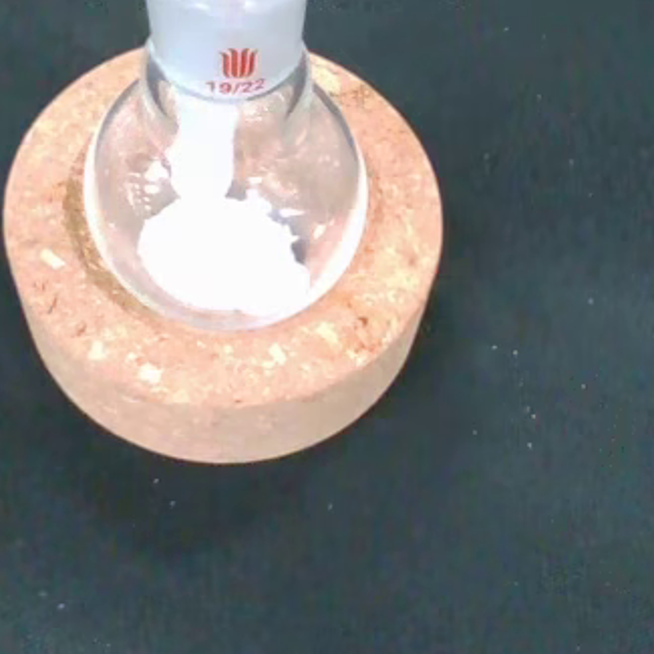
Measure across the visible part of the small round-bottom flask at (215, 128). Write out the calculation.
True size: about 4.2 cm
Endpoints: (106, 118), (352, 142)
Apparent size = sqrt((352 - 106)^2 + (142 - 118)^2) = 247 px
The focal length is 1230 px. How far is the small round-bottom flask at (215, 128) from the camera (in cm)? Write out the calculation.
Depth = focal length * true size / apparent size = 1230 * 4.2 / 247 = 20.9 cm
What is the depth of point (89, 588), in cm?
21.8
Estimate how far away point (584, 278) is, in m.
0.261
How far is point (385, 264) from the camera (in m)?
0.221
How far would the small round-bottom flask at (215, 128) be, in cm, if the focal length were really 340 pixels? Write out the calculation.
Depth = focal length * true size / apparent size = 340 * 4.2 / 247 = 5.8 cm
